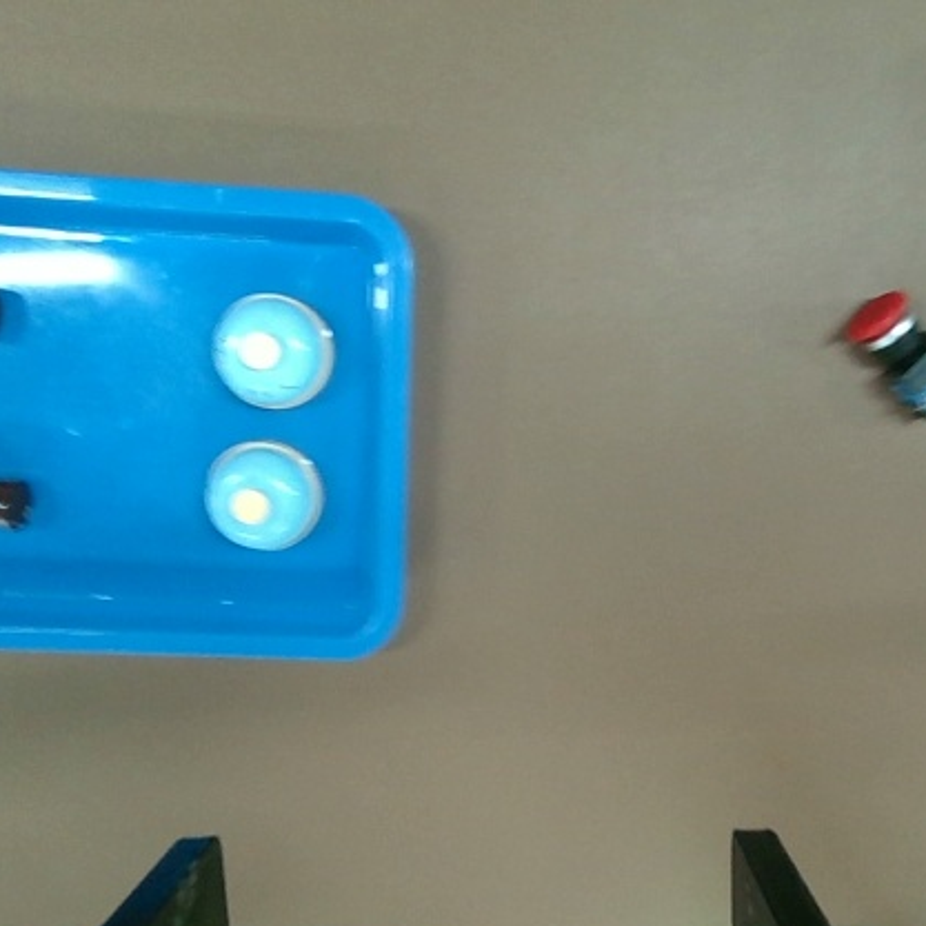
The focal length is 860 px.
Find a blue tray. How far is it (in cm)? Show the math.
Location: (94, 398)
Opposite edges: (104, 649), (118, 180)
Size in the image = √((118 - 104)² + (649 - 180)²) = 469 px
Real size ≈ 26.3 cm
Depth = focal length · real size / size in the image = 860 · 26.3 / 469 = 48.2 cm
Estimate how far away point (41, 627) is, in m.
0.503
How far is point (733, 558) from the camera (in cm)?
54.9
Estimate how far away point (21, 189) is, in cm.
44.7
